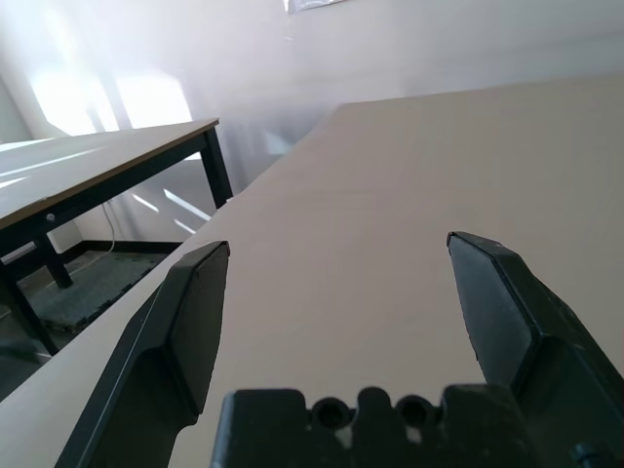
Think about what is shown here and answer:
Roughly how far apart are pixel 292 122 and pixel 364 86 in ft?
1.11

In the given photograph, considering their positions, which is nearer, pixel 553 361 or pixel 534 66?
pixel 553 361

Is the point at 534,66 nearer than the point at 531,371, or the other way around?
the point at 531,371

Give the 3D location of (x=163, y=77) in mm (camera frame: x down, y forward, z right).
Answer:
(-724, 1735, -680)

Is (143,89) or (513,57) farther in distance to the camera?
(143,89)

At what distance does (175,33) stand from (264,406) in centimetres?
187.3

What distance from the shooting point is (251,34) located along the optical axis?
4.926 ft

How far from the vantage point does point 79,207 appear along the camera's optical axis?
895 millimetres

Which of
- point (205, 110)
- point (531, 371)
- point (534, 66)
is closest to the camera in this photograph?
point (531, 371)

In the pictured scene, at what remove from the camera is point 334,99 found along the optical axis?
4.950 ft

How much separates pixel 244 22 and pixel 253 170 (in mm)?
611

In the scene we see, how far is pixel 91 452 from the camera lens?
0.06 m

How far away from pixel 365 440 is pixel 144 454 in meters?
0.04

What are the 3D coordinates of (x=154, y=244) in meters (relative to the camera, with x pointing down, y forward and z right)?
(0.044, 2.331, -0.963)

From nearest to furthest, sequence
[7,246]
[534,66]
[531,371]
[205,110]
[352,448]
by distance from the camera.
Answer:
[352,448] < [531,371] < [7,246] < [534,66] < [205,110]

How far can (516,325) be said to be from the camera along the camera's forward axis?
81 mm

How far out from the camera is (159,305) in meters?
0.09

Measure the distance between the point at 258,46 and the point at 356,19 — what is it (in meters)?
0.40

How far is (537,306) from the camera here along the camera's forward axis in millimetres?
80

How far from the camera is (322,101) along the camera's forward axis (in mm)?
1531

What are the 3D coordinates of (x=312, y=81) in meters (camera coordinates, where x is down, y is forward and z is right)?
(-0.610, 1.505, -0.003)

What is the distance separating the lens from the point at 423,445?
2.16 inches

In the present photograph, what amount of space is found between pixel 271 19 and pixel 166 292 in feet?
5.24
